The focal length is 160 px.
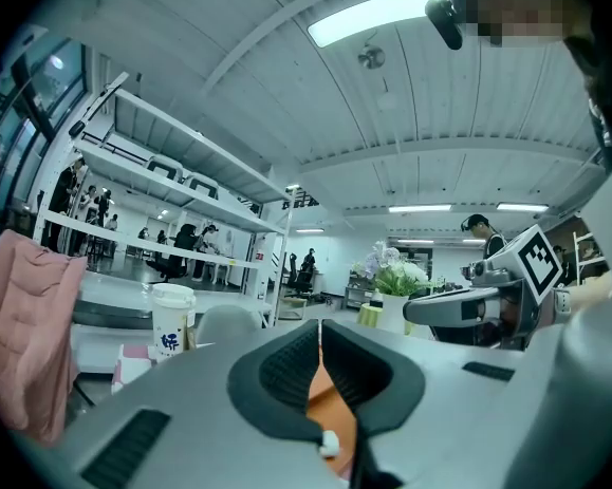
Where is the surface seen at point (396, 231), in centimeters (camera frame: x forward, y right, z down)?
(461.6, 288.9, -40.7)

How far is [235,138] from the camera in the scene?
207.0cm

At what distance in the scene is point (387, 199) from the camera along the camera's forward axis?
10.809ft

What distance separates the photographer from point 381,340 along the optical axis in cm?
6.6

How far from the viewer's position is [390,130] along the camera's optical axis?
1.636 meters

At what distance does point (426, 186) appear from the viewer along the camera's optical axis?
2.475 meters

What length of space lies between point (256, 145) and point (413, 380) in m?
2.645

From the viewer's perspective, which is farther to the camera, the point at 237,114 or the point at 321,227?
the point at 321,227

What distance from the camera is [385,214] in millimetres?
3688

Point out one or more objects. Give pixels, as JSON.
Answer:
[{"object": "orange box", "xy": [329, 400]}]

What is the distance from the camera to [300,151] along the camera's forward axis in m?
2.412

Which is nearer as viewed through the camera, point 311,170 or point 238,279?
point 311,170

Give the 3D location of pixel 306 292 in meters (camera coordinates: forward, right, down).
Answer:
(4.176, -0.009, 1.274)

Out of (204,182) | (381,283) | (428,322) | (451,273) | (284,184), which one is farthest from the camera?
(451,273)

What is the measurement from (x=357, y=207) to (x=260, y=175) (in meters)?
3.180

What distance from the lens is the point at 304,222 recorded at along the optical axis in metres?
4.929

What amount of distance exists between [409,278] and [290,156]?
2.697 metres

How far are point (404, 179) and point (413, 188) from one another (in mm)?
522
